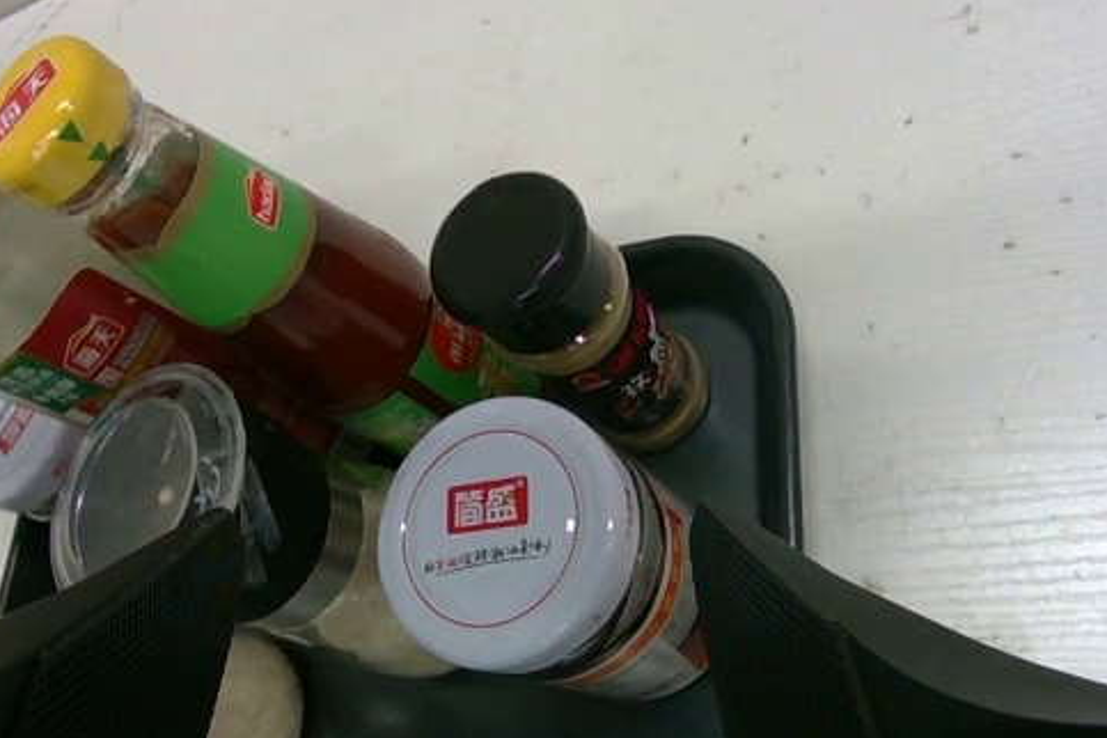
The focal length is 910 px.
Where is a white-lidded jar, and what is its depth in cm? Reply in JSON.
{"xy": [532, 553], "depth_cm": 19.1}
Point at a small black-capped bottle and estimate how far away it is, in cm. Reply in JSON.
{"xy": [519, 267], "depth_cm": 20.8}
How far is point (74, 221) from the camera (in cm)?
18.3
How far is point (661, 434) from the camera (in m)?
0.280
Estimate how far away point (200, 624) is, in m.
0.128
